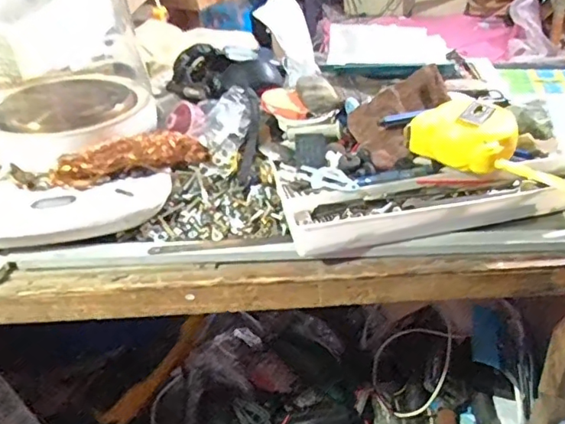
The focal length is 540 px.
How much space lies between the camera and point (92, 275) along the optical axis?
1.457ft

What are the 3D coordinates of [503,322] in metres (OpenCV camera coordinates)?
(0.271, 0.136, 0.624)

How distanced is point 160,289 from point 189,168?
4.66 inches

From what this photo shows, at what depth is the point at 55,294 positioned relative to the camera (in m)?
0.441

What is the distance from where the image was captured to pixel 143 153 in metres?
0.481

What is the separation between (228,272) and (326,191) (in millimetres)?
99

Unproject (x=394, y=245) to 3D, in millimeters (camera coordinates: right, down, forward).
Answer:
(88, 26, 413)

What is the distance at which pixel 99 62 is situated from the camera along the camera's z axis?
1.989 feet

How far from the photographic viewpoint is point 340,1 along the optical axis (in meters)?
2.694

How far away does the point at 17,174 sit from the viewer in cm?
48.6

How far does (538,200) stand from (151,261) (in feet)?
1.011

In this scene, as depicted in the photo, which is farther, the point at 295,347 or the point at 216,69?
the point at 295,347

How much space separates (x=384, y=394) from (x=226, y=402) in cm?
20.7

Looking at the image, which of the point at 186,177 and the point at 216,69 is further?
the point at 216,69

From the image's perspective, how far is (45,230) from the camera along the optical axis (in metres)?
0.442

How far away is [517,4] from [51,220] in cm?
220.5

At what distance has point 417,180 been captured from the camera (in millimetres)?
441

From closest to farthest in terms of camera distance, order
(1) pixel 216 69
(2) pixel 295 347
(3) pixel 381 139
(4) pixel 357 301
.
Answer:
(4) pixel 357 301, (3) pixel 381 139, (1) pixel 216 69, (2) pixel 295 347

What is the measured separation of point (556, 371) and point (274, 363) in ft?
1.290

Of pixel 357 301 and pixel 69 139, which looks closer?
pixel 357 301

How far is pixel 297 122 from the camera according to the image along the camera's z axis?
0.505 metres

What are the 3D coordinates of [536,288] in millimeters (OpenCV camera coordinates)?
(200, 60, 397)

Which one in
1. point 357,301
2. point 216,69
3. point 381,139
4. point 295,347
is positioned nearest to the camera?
point 357,301
